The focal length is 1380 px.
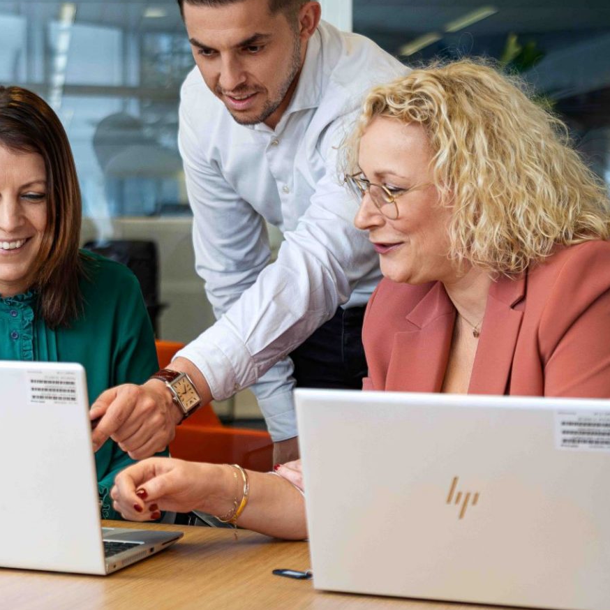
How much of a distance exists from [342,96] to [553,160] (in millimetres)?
784

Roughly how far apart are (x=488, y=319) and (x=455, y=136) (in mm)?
326

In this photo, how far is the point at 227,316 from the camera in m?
2.57

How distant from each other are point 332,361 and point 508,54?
1521mm

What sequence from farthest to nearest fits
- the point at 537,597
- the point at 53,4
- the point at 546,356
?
1. the point at 53,4
2. the point at 546,356
3. the point at 537,597

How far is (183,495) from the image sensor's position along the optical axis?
1938 mm

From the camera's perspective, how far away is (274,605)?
165 cm

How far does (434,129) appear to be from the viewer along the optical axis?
7.40 feet

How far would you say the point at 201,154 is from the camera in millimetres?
3190

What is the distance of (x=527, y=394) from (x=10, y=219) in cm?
112

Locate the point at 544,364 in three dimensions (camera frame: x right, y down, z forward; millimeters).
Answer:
(349, 87, 2017)

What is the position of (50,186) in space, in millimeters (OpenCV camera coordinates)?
(-499, -233, 2688)

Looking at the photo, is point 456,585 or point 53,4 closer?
point 456,585

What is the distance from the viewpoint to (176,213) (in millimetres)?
4192

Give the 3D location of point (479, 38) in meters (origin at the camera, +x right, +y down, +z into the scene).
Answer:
(0.53, -0.81, 4.18)

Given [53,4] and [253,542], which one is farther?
[53,4]

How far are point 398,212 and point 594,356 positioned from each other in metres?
0.43

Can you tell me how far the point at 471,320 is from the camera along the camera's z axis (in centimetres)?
223

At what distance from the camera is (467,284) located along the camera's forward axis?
219cm

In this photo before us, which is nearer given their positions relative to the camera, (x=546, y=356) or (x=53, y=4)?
(x=546, y=356)

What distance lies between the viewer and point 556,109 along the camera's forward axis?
13.8ft

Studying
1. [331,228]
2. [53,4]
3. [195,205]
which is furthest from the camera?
[53,4]

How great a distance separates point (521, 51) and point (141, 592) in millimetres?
2836
